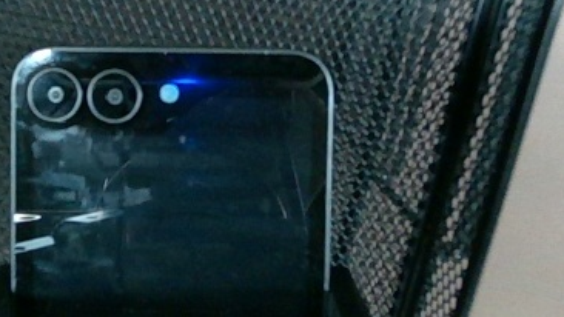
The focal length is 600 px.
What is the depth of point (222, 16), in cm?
28.3
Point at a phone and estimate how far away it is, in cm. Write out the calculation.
Pixel: (171, 170)
Opposite edges: (13, 224), (329, 228)
Apparent size = √((329 − 13)² + (228 − 224)²) = 316 px
Physical size ≈ 7.5 cm
Distance = focal length × physical size ÷ apparent size = 600 × 7.5 ÷ 316 = 14.2 cm
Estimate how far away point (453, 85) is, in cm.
17.0
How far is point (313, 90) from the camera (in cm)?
14.0
